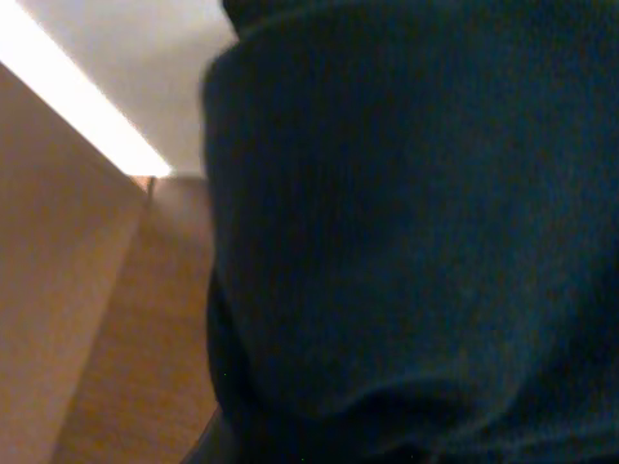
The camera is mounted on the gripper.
From the camera's viewpoint, is point 164,47 closer in than point 121,422? Return a boolean.
true
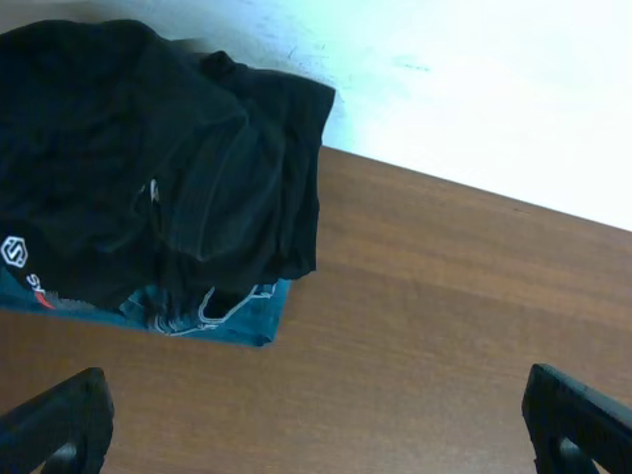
From the camera's viewpoint, is point 12,310 closer in than point 481,208? Return a boolean.
true
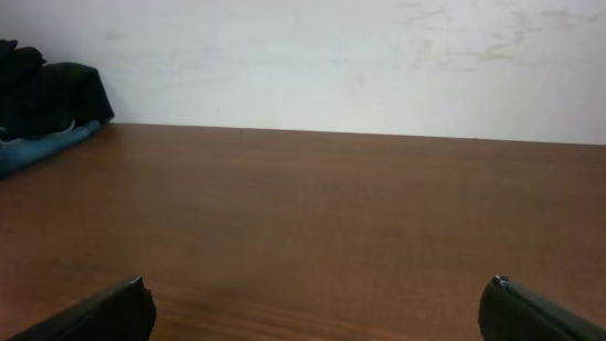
From the camera's viewpoint, is point 9,304 closer in than point 508,77? Return a boolean.
true
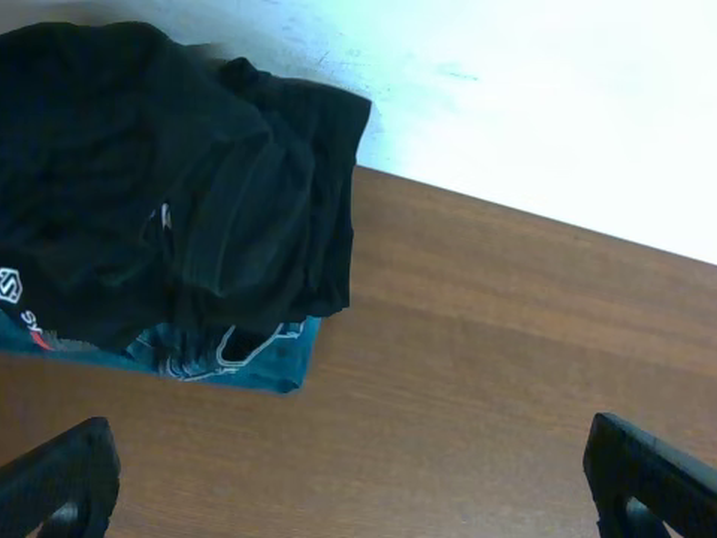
From the camera's viewpoint, is point 184,105 closer in than point 695,153? Return a boolean.
true
